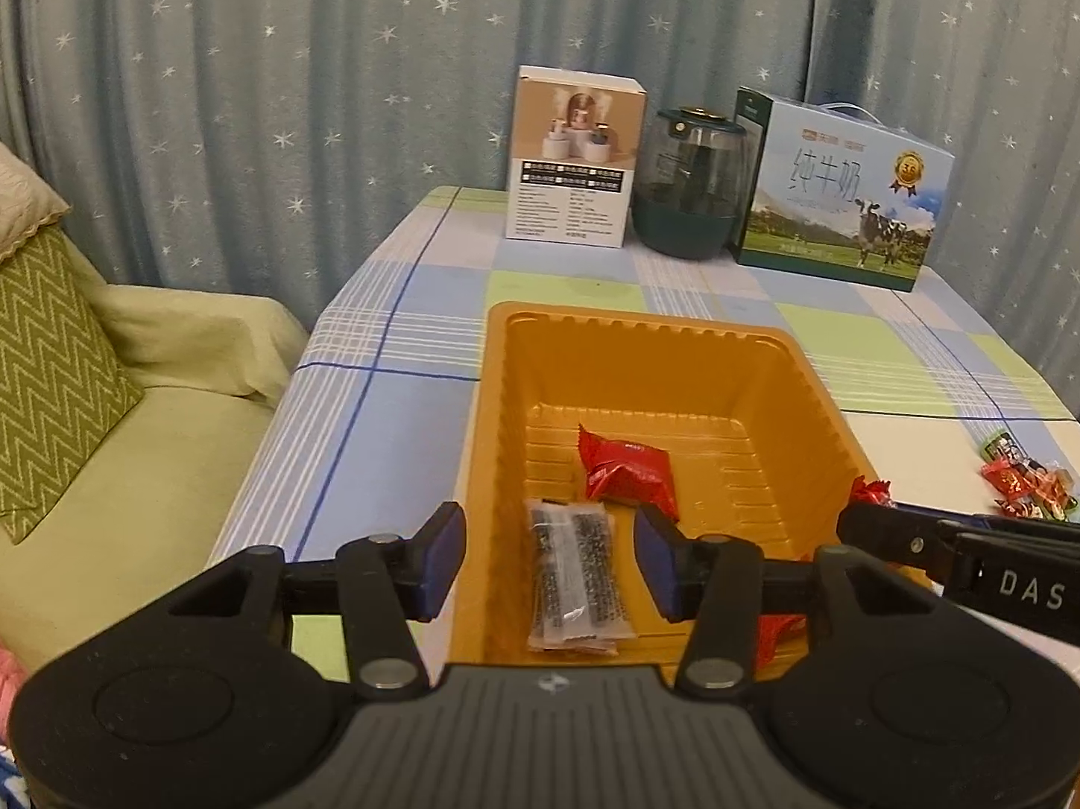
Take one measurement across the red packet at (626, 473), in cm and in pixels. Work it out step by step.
Actual span: about 5.5 cm
Edges: (581, 462), (674, 486)
Apparent span = sqrt((674 - 581)^2 + (486 - 462)^2) = 96 px
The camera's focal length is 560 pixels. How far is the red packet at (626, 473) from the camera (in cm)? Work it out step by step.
Depth = focal length * actual span / apparent span = 560 * 5.5 / 96 = 32.1 cm
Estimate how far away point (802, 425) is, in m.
0.328
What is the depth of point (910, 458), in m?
0.379
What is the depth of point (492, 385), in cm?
29.7
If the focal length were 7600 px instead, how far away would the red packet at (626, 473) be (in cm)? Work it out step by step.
Depth = focal length * actual span / apparent span = 7600 * 5.5 / 96 = 435.4 cm
